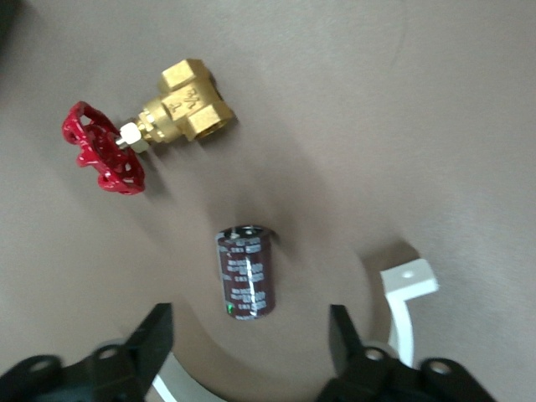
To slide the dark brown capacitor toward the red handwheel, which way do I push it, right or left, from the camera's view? left
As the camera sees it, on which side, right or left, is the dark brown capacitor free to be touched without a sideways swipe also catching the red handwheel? right
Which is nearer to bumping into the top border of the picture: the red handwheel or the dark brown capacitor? the red handwheel
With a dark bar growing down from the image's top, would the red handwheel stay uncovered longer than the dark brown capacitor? no
